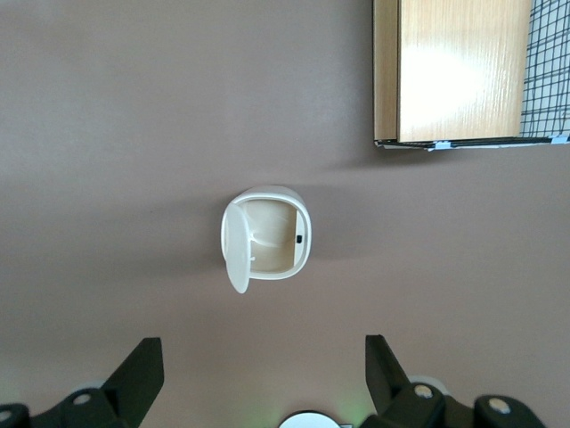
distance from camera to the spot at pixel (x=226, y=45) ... 579 mm
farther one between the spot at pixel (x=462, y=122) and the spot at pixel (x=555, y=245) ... the spot at pixel (x=555, y=245)
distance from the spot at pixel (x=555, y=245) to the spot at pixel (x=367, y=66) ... 479 mm
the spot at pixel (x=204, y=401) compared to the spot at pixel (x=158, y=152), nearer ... the spot at pixel (x=158, y=152)
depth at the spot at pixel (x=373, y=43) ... 569 mm
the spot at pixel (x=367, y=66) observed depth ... 578 mm
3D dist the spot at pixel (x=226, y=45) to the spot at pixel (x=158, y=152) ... 221 mm
